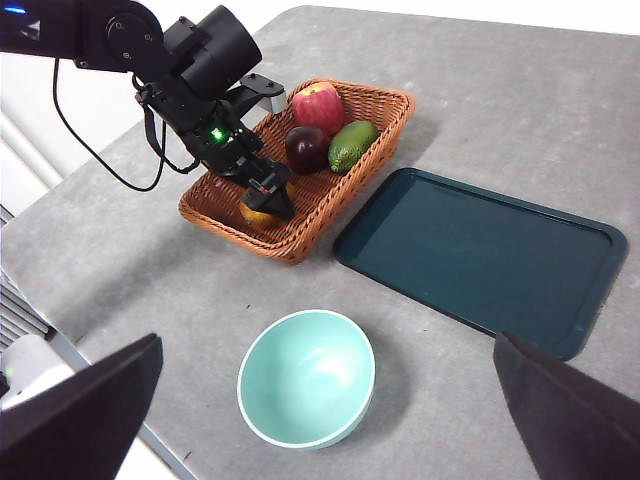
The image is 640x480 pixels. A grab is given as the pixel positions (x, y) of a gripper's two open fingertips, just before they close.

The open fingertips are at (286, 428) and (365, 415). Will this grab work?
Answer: No

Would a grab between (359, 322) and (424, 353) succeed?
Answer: No

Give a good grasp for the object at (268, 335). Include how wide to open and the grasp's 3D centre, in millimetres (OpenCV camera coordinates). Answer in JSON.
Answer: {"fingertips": [[319, 383], [332, 465]], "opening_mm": 70, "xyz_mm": [-2, 158, 390]}

